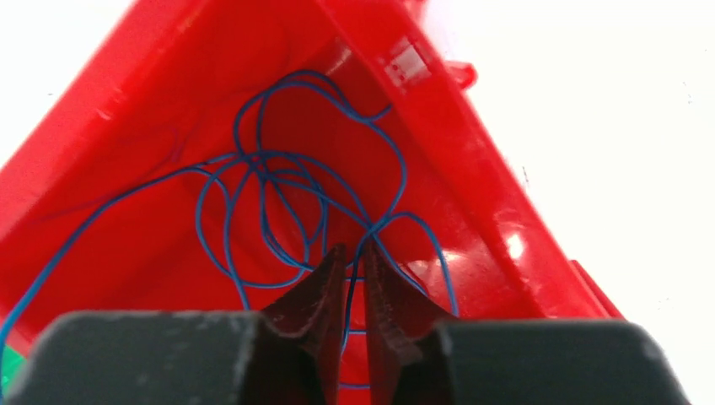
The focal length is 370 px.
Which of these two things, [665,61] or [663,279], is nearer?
[665,61]

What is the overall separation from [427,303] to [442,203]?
6.1 cm

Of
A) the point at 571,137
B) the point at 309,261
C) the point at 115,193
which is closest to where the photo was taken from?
the point at 115,193

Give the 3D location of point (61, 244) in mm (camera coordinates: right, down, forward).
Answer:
(-75, 11, 93)

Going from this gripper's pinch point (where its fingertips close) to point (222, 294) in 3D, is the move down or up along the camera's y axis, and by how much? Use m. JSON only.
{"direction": "down", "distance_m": 0.018}

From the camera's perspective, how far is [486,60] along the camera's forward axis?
0.123 metres

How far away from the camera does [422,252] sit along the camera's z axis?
0.481 ft

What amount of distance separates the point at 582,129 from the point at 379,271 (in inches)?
3.49

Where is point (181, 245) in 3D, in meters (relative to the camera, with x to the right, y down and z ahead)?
(-0.063, 0.016, 0.132)

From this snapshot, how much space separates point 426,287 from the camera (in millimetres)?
151

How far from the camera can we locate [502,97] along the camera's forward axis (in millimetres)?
127

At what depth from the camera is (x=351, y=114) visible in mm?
129

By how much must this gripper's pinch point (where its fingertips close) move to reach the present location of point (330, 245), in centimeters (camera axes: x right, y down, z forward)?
(-0.8, 0.0, 0.1)

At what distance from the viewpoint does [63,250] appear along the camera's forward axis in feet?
0.309

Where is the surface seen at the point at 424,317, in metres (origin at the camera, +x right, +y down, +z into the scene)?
(0.014, 0.024, 0.073)

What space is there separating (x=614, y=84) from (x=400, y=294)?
0.340 ft

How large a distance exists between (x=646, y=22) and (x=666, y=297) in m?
0.106

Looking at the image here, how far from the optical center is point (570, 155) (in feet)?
0.427

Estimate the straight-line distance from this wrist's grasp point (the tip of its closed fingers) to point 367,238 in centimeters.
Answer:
0.8

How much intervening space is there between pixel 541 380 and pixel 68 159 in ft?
0.285

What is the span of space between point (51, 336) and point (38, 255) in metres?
0.077

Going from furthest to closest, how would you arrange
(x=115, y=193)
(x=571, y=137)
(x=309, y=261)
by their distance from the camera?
(x=309, y=261), (x=571, y=137), (x=115, y=193)

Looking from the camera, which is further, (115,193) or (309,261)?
(309,261)

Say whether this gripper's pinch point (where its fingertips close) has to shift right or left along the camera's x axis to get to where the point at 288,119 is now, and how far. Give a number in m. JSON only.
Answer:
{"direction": "left", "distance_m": 0.023}

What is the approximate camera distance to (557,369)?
0.094ft

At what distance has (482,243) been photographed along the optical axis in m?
0.143

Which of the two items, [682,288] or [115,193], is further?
[682,288]
